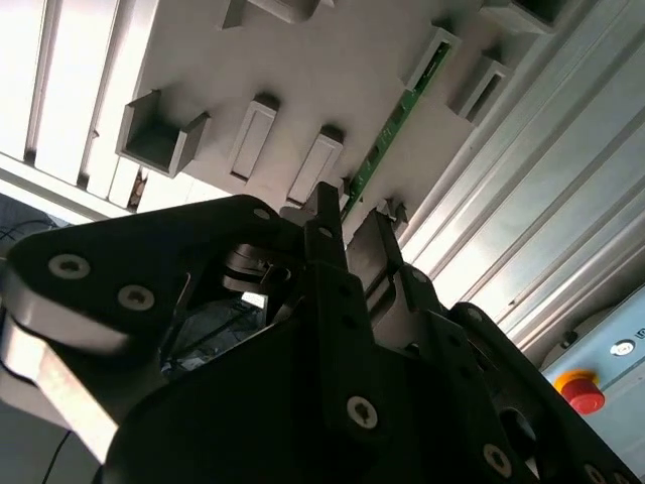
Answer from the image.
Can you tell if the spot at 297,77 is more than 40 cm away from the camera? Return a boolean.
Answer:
False
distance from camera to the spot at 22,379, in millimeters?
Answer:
76 mm
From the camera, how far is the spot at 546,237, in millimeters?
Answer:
306 mm
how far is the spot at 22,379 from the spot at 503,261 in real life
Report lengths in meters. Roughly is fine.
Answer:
0.32 m
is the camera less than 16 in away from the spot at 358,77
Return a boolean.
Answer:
True
